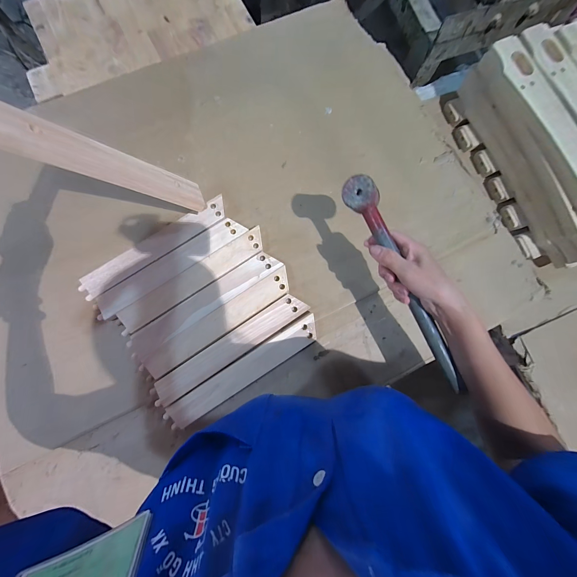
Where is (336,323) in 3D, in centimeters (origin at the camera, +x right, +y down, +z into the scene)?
(8.6, 6.4, 47.5)

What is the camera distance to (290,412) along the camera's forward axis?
0.262 m

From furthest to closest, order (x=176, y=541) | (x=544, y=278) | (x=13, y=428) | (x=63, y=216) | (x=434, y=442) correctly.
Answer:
(x=544, y=278) > (x=63, y=216) > (x=13, y=428) > (x=434, y=442) > (x=176, y=541)

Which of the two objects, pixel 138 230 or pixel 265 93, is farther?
pixel 265 93

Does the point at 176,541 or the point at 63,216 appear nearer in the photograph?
the point at 176,541

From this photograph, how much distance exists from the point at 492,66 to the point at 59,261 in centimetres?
90.9

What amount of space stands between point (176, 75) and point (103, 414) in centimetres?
65.7

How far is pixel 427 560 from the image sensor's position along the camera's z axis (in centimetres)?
14.8

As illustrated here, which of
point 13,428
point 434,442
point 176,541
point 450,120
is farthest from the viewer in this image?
point 450,120

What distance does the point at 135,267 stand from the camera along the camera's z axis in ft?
1.512

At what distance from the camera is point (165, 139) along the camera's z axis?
20.02 inches

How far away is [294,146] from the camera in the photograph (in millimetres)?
518

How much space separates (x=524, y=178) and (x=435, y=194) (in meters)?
0.222

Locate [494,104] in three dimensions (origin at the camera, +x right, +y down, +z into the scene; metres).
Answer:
(0.431, -0.385, 0.549)

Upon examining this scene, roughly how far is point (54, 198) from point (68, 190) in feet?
0.092

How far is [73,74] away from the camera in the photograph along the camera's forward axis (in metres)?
0.573

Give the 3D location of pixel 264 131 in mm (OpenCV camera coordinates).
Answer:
(-47, -315, 525)

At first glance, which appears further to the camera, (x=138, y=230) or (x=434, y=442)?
(x=138, y=230)

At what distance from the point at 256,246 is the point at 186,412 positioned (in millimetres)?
301

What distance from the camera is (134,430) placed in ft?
1.419

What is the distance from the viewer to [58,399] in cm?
43.2

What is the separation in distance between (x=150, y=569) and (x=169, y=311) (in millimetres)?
339

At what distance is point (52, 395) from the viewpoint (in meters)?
0.433
